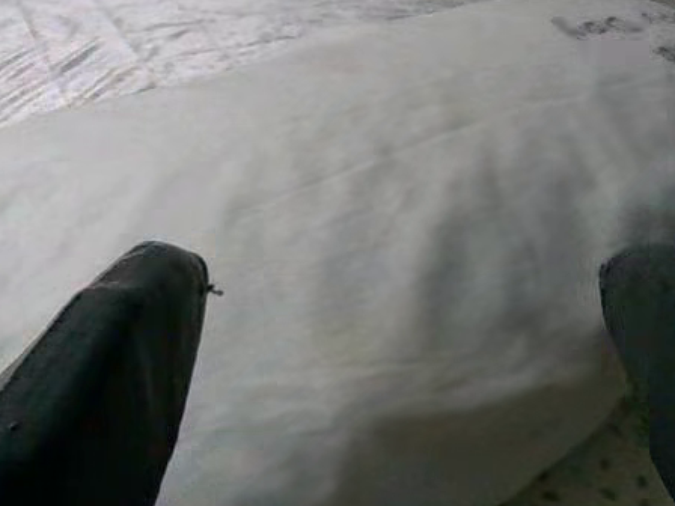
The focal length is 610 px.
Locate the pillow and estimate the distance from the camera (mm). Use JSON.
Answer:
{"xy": [377, 219], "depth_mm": 243}

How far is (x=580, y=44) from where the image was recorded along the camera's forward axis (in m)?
0.346

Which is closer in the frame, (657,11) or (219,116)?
(219,116)

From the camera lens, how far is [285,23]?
31.63 inches

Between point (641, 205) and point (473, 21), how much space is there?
6.53 inches

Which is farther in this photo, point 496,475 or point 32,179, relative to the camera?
point 32,179

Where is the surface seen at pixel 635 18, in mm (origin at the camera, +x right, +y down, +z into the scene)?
(192, -151, 384)

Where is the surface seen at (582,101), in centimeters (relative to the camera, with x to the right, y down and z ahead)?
(12.5, -7.7, 30.6)

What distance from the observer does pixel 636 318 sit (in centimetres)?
9.3

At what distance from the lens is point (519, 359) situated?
9.37 inches

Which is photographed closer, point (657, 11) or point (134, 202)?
point (134, 202)

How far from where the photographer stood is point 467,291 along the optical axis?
0.236 meters

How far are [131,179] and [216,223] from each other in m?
0.052

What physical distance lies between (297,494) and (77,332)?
0.139 metres

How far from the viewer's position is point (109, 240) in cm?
24.2

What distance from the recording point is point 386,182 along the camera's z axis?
0.255 metres

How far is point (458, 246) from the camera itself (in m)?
0.243

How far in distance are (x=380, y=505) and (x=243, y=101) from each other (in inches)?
7.63
